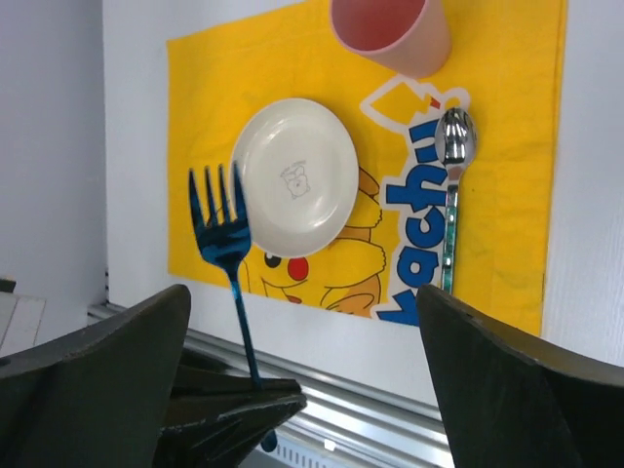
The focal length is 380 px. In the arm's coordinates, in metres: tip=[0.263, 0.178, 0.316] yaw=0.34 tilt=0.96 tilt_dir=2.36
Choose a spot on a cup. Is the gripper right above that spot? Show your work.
Cup: at (416, 39)
Where the gripper would land: (455, 247)
Gap right in the image ≈ -0.012 m
Gap up in the image ≈ 0.174 m
Image right, in the arm's axes = (cos(yaw), sin(yaw)) = (cos(0.34), sin(0.34)) = (0.943, 0.333)
Image up, in the arm's axes = (-sin(yaw), cos(yaw)) = (-0.333, 0.943)
Move = gap right · image right + gap up · image up = -0.012 · (0.943, 0.333) + 0.174 · (-0.333, 0.943) = (-0.069, 0.160) m
New position = tip + move = (0.263, 0.178) + (-0.069, 0.160) = (0.194, 0.338) m
Length of the move = √((-0.069)² + 0.160²) = 0.174 m
Lined up (within 0.02 m)? 0.174 ≥ 0.02, so no
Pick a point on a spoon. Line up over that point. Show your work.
Spoon: at (455, 132)
Where the gripper would land: (455, 247)
Gap right in the image ≈ 0.002 m
Gap up in the image ≈ 0.115 m
Image right, in the arm's axes = (cos(yaw), sin(yaw)) = (cos(0.34), sin(0.34)) = (0.943, 0.333)
Image up, in the arm's axes = (-sin(yaw), cos(yaw)) = (-0.333, 0.943)
Move = gap right · image right + gap up · image up = 0.002 · (0.943, 0.333) + 0.115 · (-0.333, 0.943) = (-0.036, 0.109) m
New position = tip + move = (0.263, 0.178) + (-0.036, 0.109) = (0.227, 0.287) m
Length of the move = √((-0.036)² + 0.109²) = 0.115 m
Lined up to begin with (within 0.02 m)? 0.115 ≥ 0.02, so no
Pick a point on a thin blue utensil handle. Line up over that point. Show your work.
Thin blue utensil handle: at (453, 189)
Where the gripper would land: (455, 247)
Gap right in the image ≈ -0.003 m
Gap up in the image ≈ 0.060 m
Image right, in the arm's axes = (cos(yaw), sin(yaw)) = (cos(0.34), sin(0.34)) = (0.943, 0.333)
Image up, in the arm's axes = (-sin(yaw), cos(yaw)) = (-0.333, 0.943)
Move = gap right · image right + gap up · image up = -0.003 · (0.943, 0.333) + 0.060 · (-0.333, 0.943) = (-0.023, 0.056) m
New position = tip + move = (0.263, 0.178) + (-0.023, 0.056) = (0.240, 0.234) m
Length of the move = √((-0.023)² + 0.056²) = 0.061 m
Lined up to begin with (within 0.02 m)? 0.061 ≥ 0.02, so no
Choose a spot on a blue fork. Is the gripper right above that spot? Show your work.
Blue fork: at (224, 243)
Where the gripper would land: (455, 247)
Gap right in the image ≈ -0.088 m
Gap up in the image ≈ 0.013 m
Image right, in the arm's axes = (cos(yaw), sin(yaw)) = (cos(0.34), sin(0.34)) = (0.943, 0.333)
Image up, in the arm's axes = (-sin(yaw), cos(yaw)) = (-0.333, 0.943)
Move = gap right · image right + gap up · image up = -0.088 · (0.943, 0.333) + 0.013 · (-0.333, 0.943) = (-0.087, -0.017) m
New position = tip + move = (0.263, 0.178) + (-0.087, -0.017) = (0.176, 0.161) m
Length of the move = √((-0.087)² + (-0.017)²) = 0.089 m
Lined up (within 0.02 m)? 0.089 ≥ 0.02, so no
